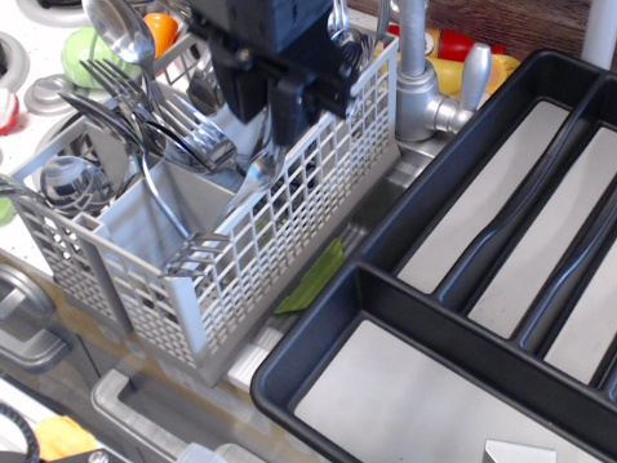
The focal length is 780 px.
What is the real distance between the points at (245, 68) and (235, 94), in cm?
1.4
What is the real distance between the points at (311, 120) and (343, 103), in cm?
5.3
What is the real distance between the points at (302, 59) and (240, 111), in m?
0.070
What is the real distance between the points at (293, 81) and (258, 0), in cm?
4.5
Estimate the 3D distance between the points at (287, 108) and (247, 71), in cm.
3.8
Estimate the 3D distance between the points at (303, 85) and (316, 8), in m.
0.037
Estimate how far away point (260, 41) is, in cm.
35.6
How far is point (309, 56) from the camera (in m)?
0.357
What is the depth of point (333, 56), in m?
0.358
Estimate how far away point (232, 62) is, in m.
0.381
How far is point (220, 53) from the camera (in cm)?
37.7
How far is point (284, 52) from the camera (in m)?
0.358
